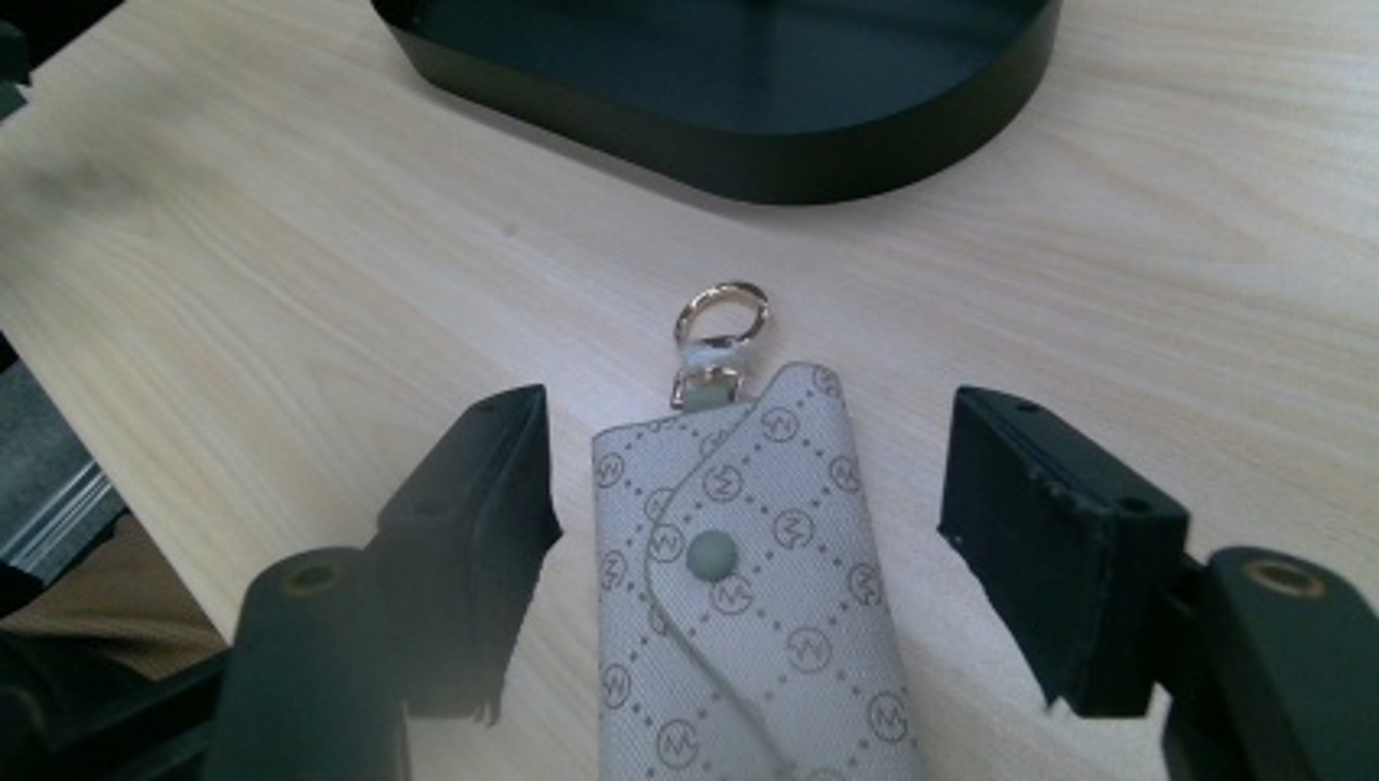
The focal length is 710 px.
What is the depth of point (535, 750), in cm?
16.4
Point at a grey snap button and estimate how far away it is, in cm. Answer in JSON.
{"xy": [710, 558], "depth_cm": 14.6}
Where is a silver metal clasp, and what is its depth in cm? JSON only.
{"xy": [710, 375], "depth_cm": 18.9}
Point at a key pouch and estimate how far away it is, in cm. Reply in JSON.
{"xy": [749, 655], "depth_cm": 13.6}
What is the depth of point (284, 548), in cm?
20.9
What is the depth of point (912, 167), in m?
0.21
